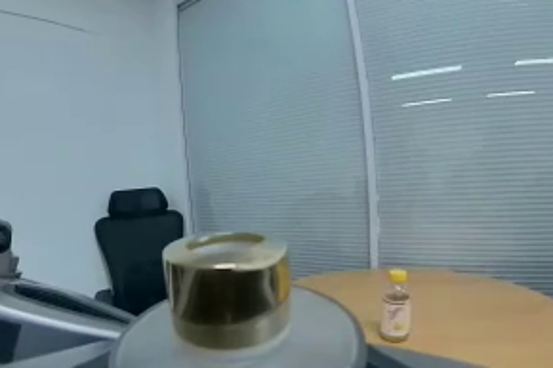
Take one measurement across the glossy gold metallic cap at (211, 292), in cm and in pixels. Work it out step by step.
Physical span ≈ 2.9 cm
Edges: (169, 297), (288, 285)
Apparent span = √((288 − 169)² + (297 − 285)²) = 120 px
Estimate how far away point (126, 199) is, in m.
1.601
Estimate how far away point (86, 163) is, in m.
1.495
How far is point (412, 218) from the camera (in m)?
1.103
